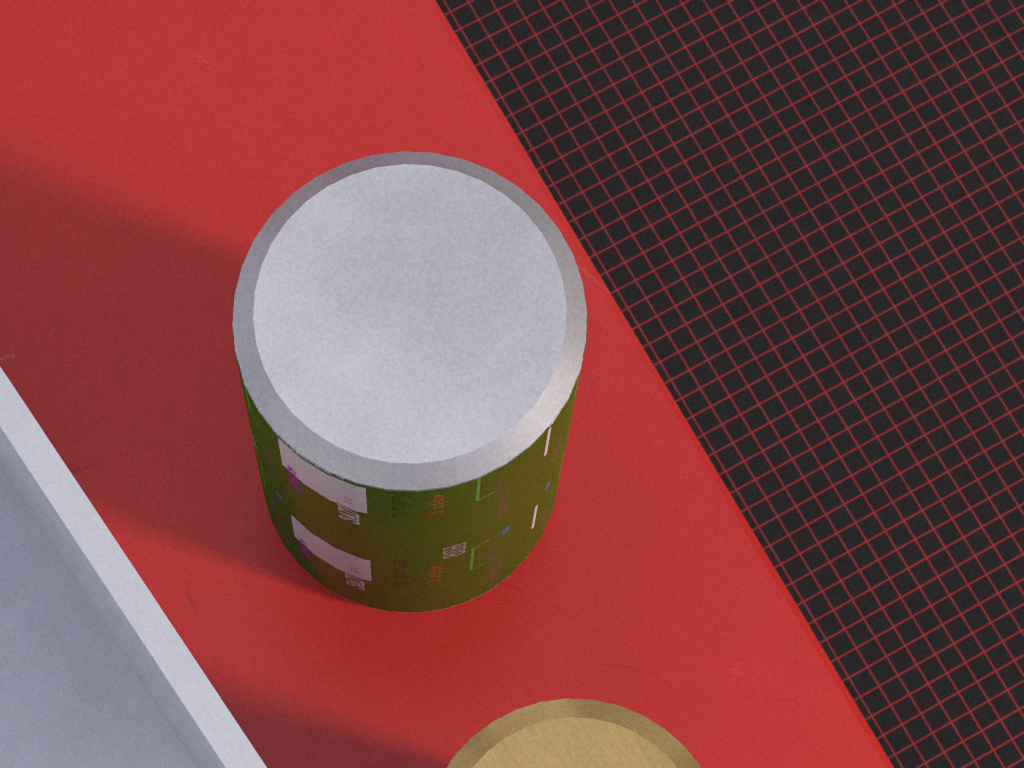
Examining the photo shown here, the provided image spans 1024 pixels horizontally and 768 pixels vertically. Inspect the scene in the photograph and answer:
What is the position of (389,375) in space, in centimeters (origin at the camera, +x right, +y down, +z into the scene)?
(-2.3, -0.2, 54.4)

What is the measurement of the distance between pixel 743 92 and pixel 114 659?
1052mm

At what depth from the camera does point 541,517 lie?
24.91 inches

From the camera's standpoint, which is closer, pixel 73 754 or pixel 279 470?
pixel 279 470

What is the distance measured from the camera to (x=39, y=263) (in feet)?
2.217

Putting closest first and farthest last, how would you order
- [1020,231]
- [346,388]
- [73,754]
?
[346,388] → [73,754] → [1020,231]

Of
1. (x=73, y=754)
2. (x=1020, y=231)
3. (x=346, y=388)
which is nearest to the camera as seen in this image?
(x=346, y=388)

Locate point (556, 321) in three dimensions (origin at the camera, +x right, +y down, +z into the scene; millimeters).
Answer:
(8, -12, 548)

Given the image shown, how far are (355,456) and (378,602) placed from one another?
0.360ft

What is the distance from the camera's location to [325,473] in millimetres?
546

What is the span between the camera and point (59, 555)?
639 millimetres

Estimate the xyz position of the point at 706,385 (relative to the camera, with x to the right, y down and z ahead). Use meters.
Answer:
(0.105, 0.001, 1.607)

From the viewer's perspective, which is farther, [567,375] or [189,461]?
[189,461]

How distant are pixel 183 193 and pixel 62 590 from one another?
0.097 m

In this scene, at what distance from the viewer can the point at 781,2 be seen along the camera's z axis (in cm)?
166.9

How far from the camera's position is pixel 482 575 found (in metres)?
0.633

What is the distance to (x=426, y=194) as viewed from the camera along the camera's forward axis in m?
0.554

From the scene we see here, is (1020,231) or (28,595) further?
(1020,231)

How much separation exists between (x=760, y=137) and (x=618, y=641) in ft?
3.333

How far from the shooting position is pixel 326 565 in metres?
0.629

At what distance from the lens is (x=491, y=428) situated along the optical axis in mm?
542

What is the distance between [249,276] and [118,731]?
139 mm
